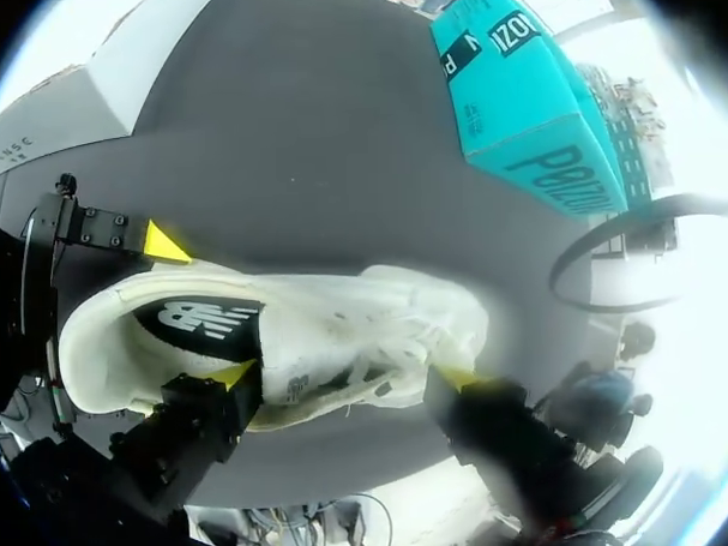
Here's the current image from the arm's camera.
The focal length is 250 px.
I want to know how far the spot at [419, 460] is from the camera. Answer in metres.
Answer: 0.245 m
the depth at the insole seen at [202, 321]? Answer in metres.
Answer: 0.121 m
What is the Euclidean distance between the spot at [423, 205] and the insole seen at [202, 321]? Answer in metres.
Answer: 0.210 m
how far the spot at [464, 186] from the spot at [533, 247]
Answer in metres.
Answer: 0.173 m
